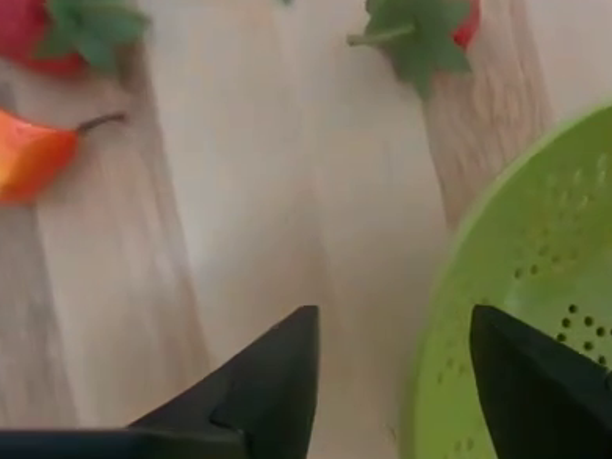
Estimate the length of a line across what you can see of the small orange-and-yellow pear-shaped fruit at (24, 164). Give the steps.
True size ≈ 2.3 cm
Endpoints: (22, 202), (27, 120)
Size in pixels = √((27 - 22)² + (202 - 120)²) = 82 px
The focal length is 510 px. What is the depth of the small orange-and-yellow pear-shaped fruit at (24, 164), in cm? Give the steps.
Depth = focal length · true size / size in pixels = 510 · 2.3 / 82 = 14.3 cm
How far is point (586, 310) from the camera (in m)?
0.166
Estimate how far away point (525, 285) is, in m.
0.160
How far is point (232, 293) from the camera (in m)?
0.163
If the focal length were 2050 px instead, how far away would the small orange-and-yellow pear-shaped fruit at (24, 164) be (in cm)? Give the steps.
Depth = focal length · true size / size in pixels = 2050 · 2.3 / 82 = 57.5 cm
